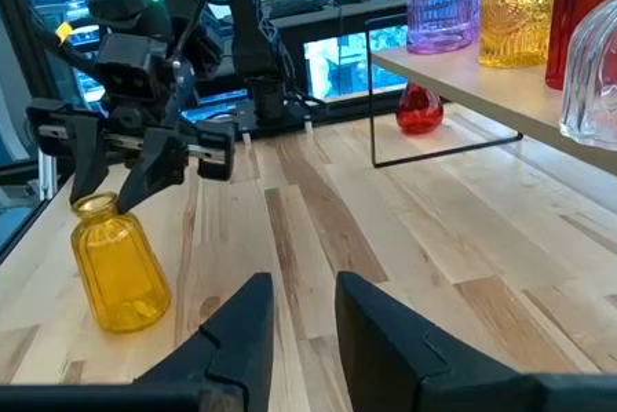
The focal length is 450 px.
Can the hand, opened 110 mm, get around the yellow vase at x=120, y=269? (Y/N)
Y
I'd like the real length of the yellow vase at x=120, y=269, please. (Unit: millimeters)
115
What's the camera depth reading for the yellow vase at x=120, y=269 in millimeters?
350
What's the range from the camera to the red vase at x=420, y=105 in millimeters?
660
